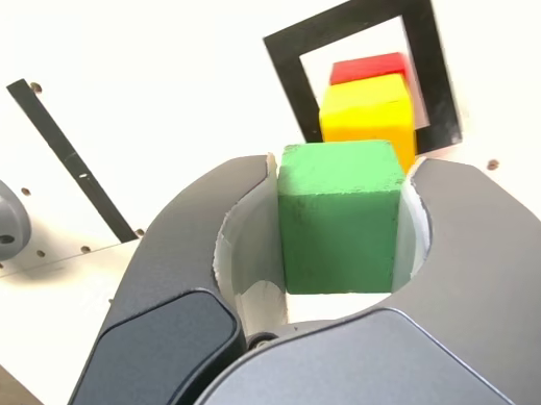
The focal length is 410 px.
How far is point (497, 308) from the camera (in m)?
0.061
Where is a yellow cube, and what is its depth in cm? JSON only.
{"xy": [361, 109], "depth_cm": 17.9}
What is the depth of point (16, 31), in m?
0.272
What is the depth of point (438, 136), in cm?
26.4
